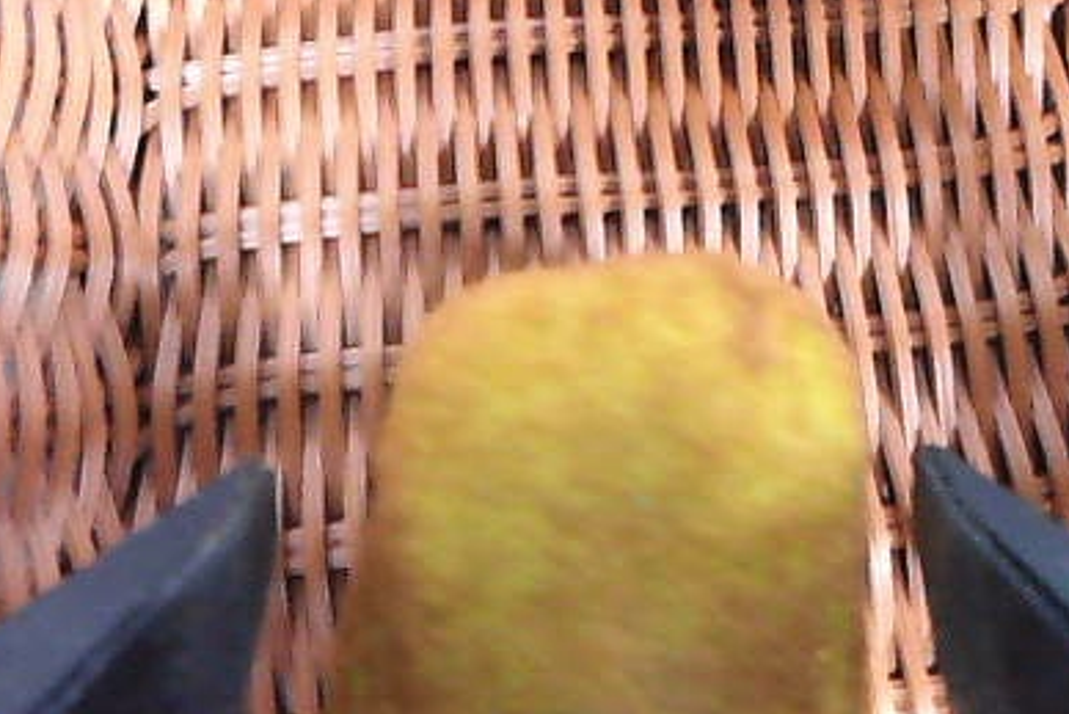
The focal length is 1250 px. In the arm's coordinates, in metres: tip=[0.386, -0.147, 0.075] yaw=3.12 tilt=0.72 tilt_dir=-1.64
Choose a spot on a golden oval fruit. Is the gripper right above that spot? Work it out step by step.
Golden oval fruit: at (610, 563)
Going straight down, the gripper lands at: (609, 490)
Error right in the picture ≈ 0.000 m
Error up in the picture ≈ -0.008 m
Picture right, in the arm's axes = (cos(yaw), sin(yaw)) = (cos(3.12), sin(3.12)) = (-1.000, 0.022)
Picture up, in the arm's axes = (-sin(yaw), cos(yaw)) = (-0.022, -1.000)
Move = error right × picture right + error up × picture up = 0.000 × (-1.000, 0.022) + (-0.008) × (-0.022, -1.000) = (0.000, 0.008) m
New position = tip + move = (0.386, -0.147) + (0.000, 0.008) = (0.386, -0.139) m
Length of the move = √(0.000² + 0.008²) = 0.008 m
Lined up (within 0.02 m)? 0.008 < 0.02, so yes
